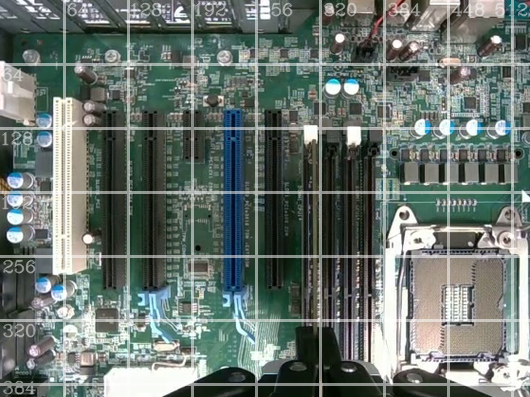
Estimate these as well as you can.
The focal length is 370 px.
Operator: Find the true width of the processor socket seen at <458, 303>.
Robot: 4.8cm
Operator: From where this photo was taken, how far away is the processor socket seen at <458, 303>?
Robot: 19.5cm
